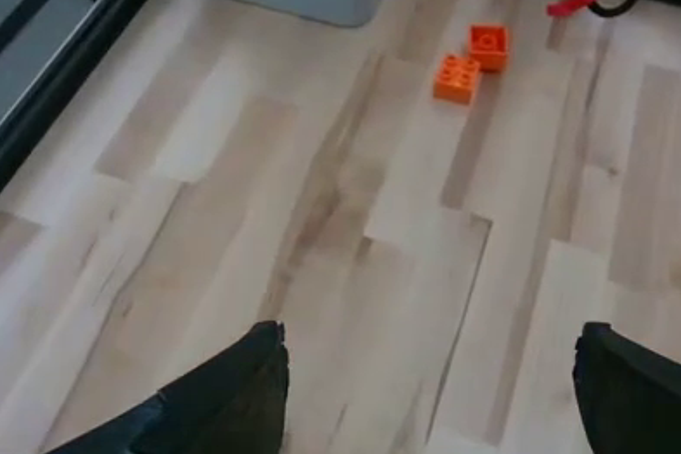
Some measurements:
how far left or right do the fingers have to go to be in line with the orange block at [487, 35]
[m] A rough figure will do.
0.08 m to the right
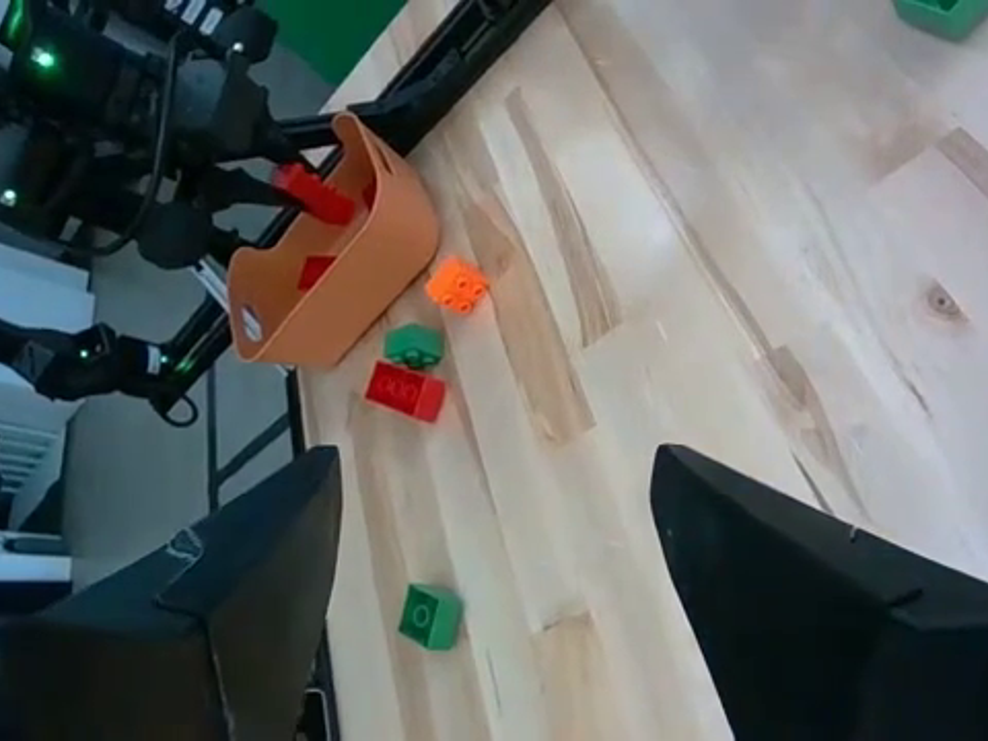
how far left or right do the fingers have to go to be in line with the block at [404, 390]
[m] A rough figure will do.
0.04 m to the left
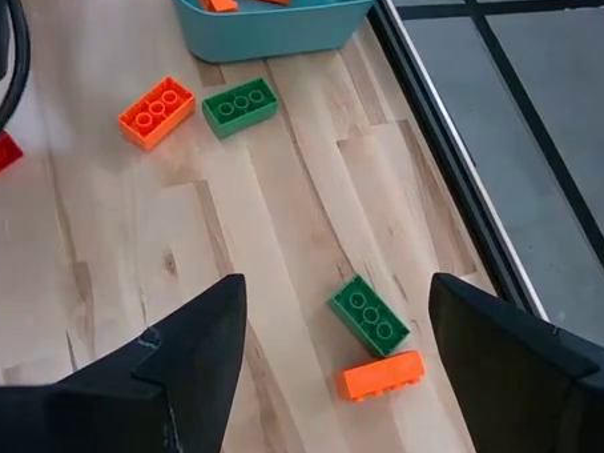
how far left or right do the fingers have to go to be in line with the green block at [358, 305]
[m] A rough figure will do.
0.03 m to the right
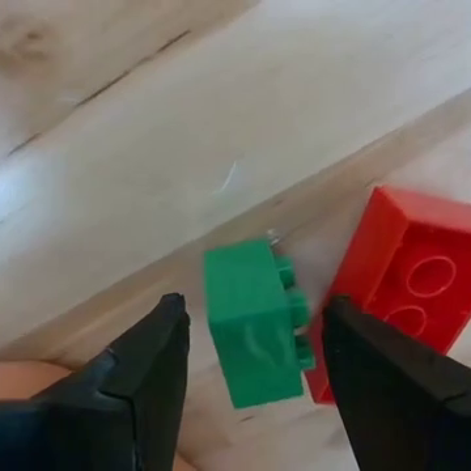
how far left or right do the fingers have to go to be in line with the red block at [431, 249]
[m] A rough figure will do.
0.04 m to the right
